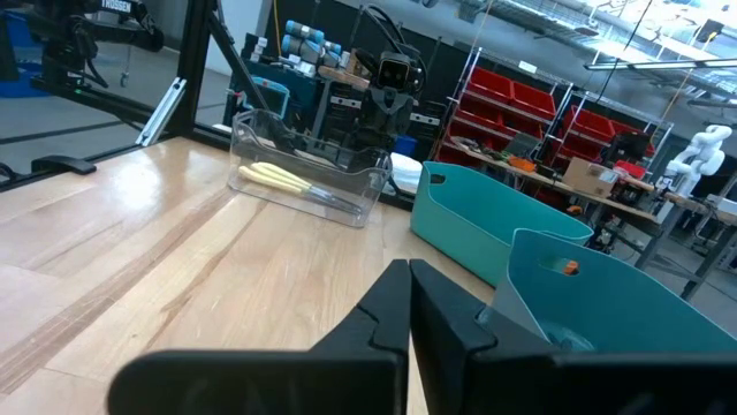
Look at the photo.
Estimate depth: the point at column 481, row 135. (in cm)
370.8

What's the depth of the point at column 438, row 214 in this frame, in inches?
23.4

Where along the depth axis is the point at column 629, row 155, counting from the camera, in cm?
359.9

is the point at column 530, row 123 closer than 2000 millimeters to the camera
nope

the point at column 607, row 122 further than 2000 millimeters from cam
yep

